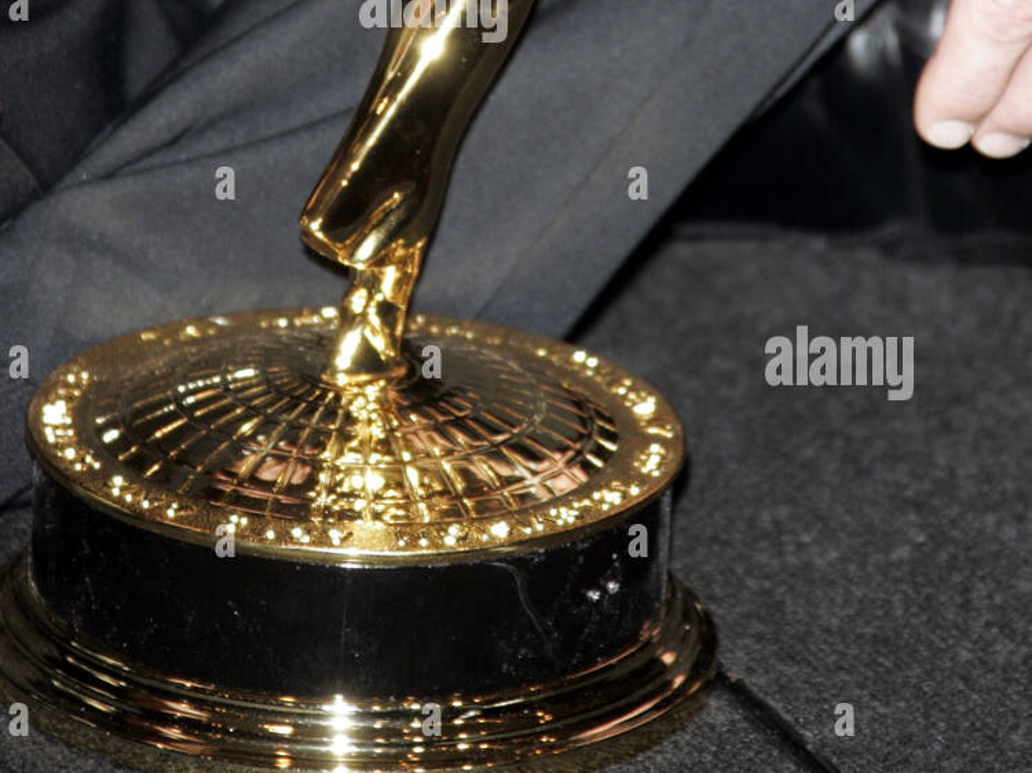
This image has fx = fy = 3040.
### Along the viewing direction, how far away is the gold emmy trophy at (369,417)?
Around 30.9 inches

